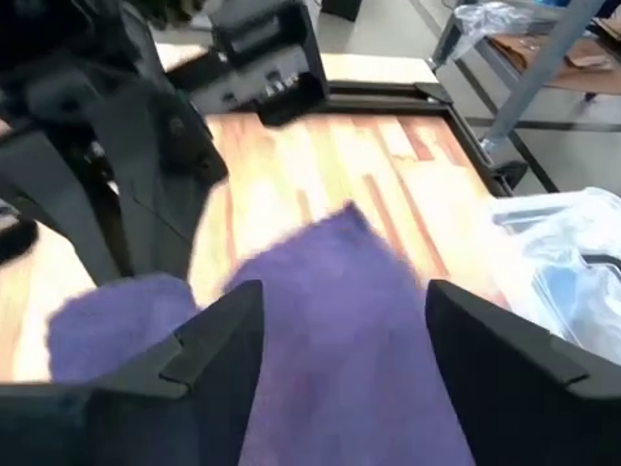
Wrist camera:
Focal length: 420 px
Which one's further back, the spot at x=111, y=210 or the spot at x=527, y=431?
The spot at x=111, y=210.

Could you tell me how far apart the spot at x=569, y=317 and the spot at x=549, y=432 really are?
About 331 millimeters.

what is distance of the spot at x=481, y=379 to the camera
About 80 millimeters.

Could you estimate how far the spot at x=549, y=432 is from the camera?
About 62 millimeters.

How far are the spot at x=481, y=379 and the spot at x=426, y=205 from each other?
About 556 millimeters.

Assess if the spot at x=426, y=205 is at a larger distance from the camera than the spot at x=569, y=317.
Yes.

